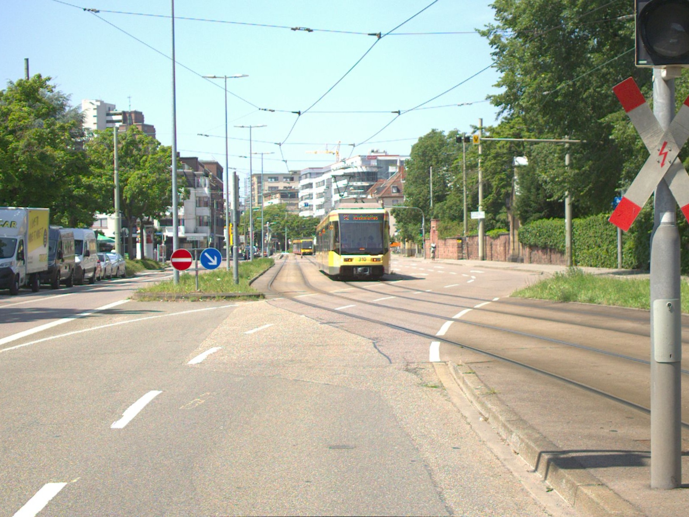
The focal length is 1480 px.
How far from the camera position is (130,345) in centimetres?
2145

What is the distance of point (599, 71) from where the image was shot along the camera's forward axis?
53.1 m

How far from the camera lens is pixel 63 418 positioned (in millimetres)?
12766

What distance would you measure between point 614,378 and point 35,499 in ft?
25.6

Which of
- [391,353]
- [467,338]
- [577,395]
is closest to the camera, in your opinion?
[577,395]

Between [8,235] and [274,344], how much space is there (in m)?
33.2

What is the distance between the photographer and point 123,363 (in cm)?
1819

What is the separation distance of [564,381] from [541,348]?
460cm

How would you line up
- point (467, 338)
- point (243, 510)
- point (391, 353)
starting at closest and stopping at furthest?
point (243, 510) → point (391, 353) → point (467, 338)

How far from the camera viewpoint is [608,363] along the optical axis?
55.3 feet

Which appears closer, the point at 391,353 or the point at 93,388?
the point at 93,388

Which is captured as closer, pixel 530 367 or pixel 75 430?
pixel 75 430

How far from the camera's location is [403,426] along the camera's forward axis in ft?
39.2

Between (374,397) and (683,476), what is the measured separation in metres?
6.66

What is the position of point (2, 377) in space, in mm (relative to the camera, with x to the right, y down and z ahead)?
(-3855, 1335, 16608)

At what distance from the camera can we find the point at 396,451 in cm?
1061

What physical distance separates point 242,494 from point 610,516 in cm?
230

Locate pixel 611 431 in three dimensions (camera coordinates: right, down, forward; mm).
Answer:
(1941, 1249, 10740)

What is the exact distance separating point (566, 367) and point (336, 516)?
8638mm

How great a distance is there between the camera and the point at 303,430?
11.7 meters

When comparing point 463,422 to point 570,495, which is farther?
point 463,422

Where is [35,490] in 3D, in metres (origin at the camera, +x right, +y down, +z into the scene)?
(-1.90, 1.41, 9.06)

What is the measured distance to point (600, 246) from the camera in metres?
70.6
